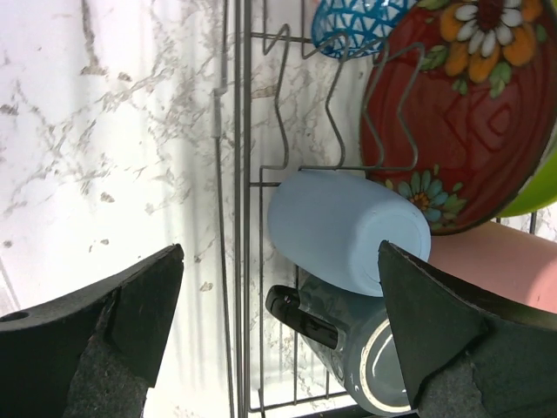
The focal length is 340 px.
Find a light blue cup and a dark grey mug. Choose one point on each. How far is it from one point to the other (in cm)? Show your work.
Light blue cup: pixel (329, 218), depth ≈ 19.1 cm
Dark grey mug: pixel (343, 324), depth ≈ 21.6 cm
Offset in the image plane ≈ 6.9 cm
Depth offset = 21.6 − 19.1 = 2.5 cm
Distance = √(offset in the image plane² + depth offset²) = √(6.9² + 2.5²) = 7.3 cm
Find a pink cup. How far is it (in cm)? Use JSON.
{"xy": [507, 261], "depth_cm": 19.4}
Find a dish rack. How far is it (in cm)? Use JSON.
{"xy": [248, 401], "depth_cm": 30.7}
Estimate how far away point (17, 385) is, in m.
0.06
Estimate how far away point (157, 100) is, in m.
0.26
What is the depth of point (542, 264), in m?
0.18
